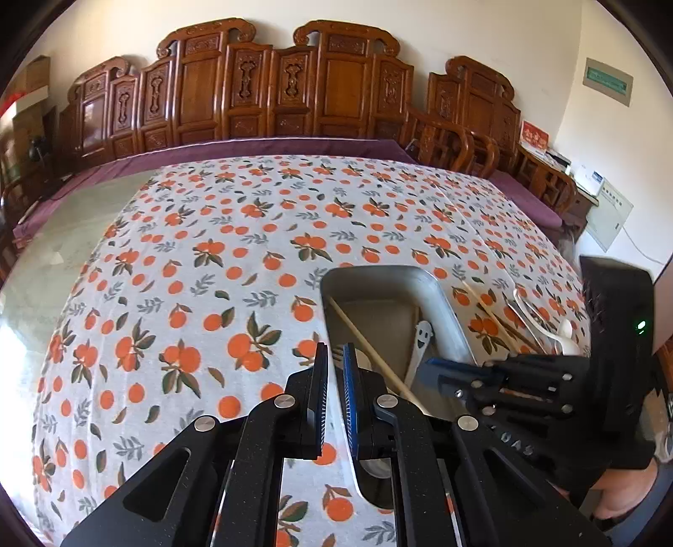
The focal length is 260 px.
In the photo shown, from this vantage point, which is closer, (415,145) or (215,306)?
(215,306)

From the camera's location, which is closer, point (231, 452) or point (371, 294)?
point (231, 452)

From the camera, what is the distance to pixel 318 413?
0.08 metres

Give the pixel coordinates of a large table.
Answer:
(63,236)

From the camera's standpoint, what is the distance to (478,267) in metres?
0.37

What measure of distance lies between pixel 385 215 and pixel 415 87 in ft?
3.84

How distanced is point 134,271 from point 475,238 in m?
0.56

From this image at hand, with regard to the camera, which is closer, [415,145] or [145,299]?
[145,299]

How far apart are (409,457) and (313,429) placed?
31mm

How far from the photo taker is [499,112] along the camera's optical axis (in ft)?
3.70

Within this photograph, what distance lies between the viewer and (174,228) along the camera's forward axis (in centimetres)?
35.1

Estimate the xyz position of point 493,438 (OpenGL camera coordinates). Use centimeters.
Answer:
(4.7, -4.8, -5.4)

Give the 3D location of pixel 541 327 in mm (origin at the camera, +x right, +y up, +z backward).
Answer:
(306, -75, -290)

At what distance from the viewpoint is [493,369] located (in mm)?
150

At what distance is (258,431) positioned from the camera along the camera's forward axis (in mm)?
62

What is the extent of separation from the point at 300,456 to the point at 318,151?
104.2 centimetres

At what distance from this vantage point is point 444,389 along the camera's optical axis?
5.91 inches

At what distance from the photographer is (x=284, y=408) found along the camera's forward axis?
0.241 feet
